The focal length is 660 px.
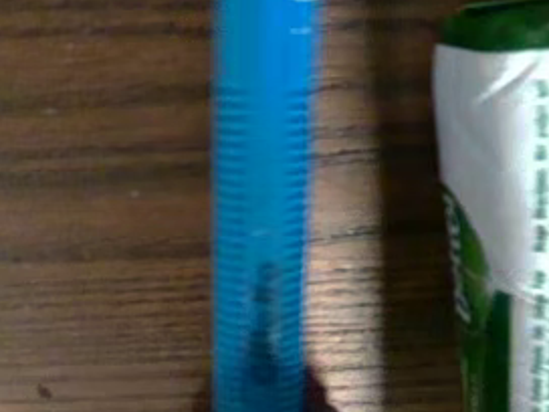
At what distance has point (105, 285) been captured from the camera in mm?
87

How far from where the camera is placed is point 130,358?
9.1 cm

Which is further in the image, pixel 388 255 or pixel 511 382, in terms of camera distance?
pixel 388 255

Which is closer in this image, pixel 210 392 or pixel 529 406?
pixel 529 406

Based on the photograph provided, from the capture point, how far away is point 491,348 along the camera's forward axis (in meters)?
0.068

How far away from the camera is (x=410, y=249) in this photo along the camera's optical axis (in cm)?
8.8

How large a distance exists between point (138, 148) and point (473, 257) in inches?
1.62

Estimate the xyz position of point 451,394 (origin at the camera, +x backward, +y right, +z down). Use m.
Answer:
(-0.096, 0.025, 0.027)

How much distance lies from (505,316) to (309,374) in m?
0.036

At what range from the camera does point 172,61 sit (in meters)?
0.078

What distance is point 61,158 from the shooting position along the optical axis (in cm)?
8.1

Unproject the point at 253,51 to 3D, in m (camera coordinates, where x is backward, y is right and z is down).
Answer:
(-0.069, -0.002, -0.016)

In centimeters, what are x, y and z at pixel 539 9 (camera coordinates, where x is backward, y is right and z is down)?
(-7.0, 2.7, -2.0)

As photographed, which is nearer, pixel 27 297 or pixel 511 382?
pixel 511 382

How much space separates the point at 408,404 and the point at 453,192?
0.132 feet

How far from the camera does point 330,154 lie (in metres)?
0.083

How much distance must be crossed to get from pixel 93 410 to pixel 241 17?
60 millimetres

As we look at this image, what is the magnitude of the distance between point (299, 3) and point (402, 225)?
0.033 m

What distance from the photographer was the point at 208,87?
3.12 inches

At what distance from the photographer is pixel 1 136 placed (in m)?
0.080

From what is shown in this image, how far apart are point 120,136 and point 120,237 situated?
14 millimetres
